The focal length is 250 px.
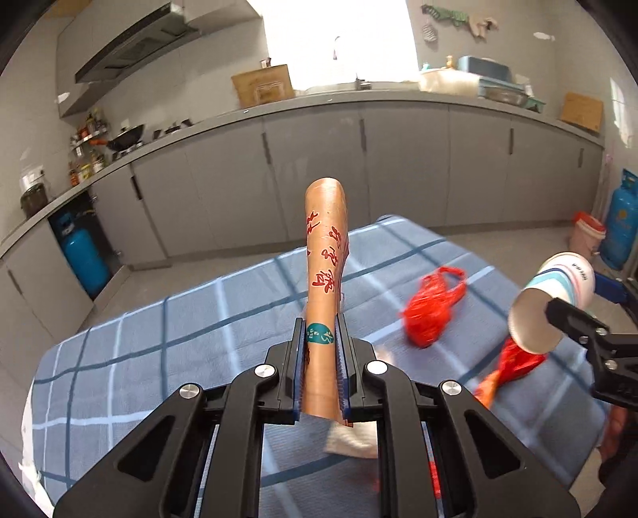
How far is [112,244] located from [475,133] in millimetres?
2321

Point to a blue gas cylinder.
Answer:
(84, 254)

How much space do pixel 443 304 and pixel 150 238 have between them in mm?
1588

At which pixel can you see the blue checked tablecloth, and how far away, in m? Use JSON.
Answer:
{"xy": [160, 343], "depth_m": 0.290}

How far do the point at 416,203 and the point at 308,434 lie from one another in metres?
1.174

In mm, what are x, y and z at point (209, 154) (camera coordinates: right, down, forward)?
(-506, -510, 1014)

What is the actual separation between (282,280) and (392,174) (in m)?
0.915

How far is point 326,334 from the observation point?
0.104 meters

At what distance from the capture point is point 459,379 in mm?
200

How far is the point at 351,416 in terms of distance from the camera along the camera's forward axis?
63mm

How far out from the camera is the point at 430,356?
23.1cm

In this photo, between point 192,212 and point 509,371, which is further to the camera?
point 192,212

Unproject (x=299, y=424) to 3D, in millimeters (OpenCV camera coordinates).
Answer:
(-16, 152, 193)

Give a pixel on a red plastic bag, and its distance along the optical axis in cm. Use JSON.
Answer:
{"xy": [433, 311], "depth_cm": 23.1}

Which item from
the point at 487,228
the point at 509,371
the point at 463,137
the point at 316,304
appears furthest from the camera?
the point at 487,228

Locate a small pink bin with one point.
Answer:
[586, 234]

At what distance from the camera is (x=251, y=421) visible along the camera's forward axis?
5.2cm

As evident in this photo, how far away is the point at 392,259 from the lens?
37.7cm

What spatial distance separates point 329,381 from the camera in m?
0.091

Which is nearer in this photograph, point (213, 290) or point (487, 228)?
point (213, 290)

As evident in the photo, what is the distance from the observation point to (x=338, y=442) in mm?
166
